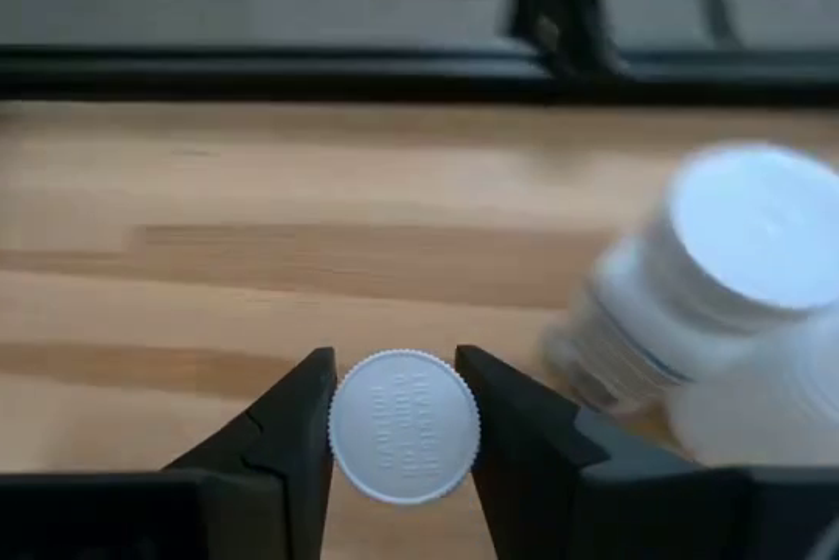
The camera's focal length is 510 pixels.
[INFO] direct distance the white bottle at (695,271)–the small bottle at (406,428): 6.9 cm
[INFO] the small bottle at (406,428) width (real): 2.5 cm
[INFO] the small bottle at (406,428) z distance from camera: 8.4 cm
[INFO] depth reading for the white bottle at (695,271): 10.2 cm
